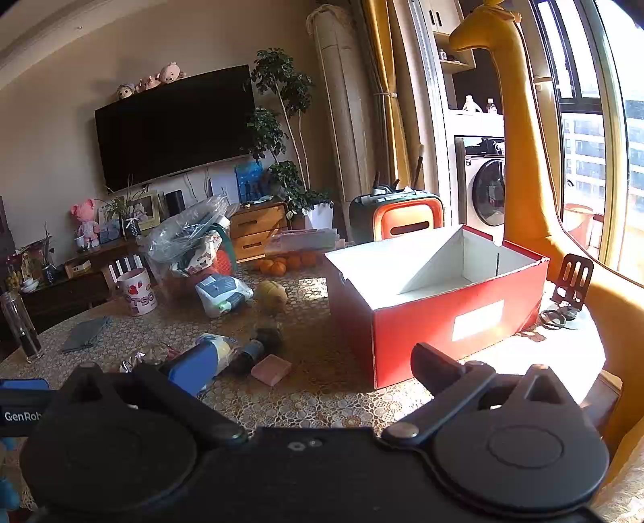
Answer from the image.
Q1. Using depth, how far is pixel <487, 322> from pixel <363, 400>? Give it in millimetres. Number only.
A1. 181

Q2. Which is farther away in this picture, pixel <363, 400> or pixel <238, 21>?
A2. pixel <238, 21>

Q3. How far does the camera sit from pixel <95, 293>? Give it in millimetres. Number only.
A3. 1738

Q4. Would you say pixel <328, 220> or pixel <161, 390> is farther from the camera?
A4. pixel <328, 220>

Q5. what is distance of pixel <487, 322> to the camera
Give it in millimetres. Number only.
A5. 328

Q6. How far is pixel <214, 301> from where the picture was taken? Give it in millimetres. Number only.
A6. 532

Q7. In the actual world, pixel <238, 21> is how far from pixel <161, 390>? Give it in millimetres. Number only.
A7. 2497

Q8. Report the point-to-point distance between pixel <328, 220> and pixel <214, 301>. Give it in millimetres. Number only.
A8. 1562

